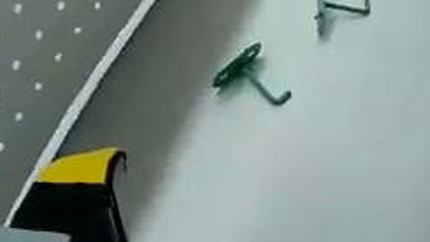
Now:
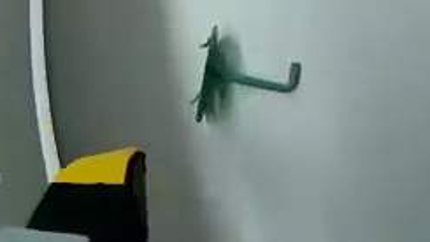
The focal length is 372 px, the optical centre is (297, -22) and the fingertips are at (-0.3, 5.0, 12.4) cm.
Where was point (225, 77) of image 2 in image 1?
[245, 72]
